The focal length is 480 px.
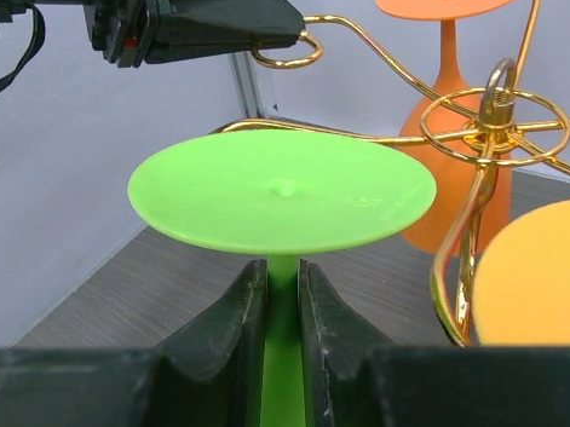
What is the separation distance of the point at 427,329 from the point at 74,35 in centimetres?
53.6

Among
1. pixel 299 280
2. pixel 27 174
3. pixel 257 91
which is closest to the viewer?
pixel 299 280

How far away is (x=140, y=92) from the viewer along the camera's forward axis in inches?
26.94

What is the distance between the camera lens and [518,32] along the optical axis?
22.19 inches

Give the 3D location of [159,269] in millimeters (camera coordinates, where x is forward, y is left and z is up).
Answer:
(618, 163, -72)

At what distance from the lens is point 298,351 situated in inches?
4.83

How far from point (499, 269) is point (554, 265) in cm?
1.3

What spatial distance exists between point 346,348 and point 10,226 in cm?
61.1

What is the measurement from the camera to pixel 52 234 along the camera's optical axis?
2.070 feet

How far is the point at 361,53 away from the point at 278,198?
0.64 metres

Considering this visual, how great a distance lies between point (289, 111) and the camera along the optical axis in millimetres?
858

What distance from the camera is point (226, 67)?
0.81 m

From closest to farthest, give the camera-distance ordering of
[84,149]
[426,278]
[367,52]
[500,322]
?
[500,322]
[426,278]
[84,149]
[367,52]

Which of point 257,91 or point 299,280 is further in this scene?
point 257,91

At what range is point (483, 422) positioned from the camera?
1.20 inches

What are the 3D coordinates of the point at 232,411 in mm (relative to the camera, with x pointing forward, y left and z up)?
(71, 8, -30)

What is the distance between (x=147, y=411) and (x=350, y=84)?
2.461 feet

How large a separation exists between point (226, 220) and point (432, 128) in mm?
222

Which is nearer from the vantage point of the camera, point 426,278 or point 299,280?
point 299,280

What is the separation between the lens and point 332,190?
119 millimetres

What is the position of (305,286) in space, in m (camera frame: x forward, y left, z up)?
(0.119, -0.005, -0.018)

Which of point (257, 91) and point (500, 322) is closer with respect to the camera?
point (500, 322)

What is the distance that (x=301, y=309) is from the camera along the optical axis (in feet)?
0.35
